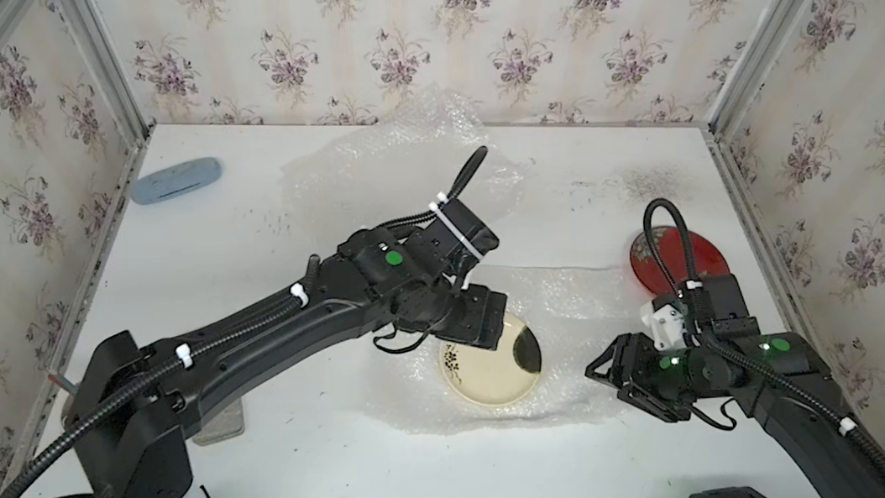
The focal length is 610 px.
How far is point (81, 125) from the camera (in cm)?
106.7
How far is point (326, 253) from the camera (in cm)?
102.7
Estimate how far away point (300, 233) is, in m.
1.057
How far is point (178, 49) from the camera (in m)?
1.123
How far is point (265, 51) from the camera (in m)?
1.136
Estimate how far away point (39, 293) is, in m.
0.949
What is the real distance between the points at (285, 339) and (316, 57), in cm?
76.4
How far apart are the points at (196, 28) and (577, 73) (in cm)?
71.0
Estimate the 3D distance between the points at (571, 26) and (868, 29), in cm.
44.2
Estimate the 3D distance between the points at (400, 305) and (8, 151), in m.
0.683
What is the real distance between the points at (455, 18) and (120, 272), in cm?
72.8
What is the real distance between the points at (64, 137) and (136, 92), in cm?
18.8
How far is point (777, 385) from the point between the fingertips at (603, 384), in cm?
28.7
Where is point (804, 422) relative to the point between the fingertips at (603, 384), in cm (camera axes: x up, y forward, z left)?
6.2, -29.2, -7.9
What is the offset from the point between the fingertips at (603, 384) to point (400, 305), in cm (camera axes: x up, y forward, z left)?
15.6, -26.7, 26.0
